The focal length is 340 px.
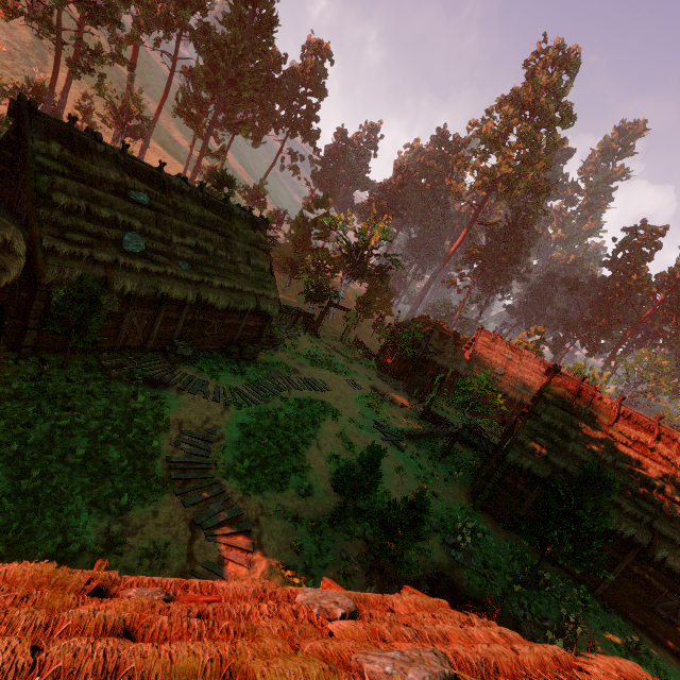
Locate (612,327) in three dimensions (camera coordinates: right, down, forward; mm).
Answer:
(48595, -2179, 60625)

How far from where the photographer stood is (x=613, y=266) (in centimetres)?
6688

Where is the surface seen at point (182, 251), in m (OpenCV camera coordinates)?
(-7.51, -4.22, 16.19)

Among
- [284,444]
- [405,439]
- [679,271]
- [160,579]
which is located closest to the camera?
[160,579]

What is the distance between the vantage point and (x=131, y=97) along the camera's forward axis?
4066 cm

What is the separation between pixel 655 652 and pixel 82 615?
68.0 ft

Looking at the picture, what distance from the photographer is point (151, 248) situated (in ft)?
49.1

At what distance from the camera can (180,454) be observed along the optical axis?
12133 mm

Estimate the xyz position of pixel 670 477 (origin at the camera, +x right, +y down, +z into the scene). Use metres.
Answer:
(15.10, 6.28, 15.51)

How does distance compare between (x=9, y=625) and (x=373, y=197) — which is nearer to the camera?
(x=9, y=625)

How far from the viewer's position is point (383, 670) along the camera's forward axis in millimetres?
2594

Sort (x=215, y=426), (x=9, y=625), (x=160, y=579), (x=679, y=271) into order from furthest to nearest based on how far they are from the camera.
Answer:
(x=679, y=271), (x=215, y=426), (x=160, y=579), (x=9, y=625)

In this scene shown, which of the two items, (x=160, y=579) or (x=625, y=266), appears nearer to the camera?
(x=160, y=579)

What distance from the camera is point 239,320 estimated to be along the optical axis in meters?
20.1

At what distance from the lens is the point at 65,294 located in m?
12.5

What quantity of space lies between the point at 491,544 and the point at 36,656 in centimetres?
1796

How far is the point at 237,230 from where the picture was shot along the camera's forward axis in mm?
20078

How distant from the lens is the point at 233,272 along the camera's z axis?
62.3ft

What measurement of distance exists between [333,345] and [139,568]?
23558 mm

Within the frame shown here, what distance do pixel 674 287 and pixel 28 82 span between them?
93.8m

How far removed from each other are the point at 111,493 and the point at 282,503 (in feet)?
17.8

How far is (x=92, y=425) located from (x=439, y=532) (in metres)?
14.6

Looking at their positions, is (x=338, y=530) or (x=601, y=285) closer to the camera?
(x=338, y=530)
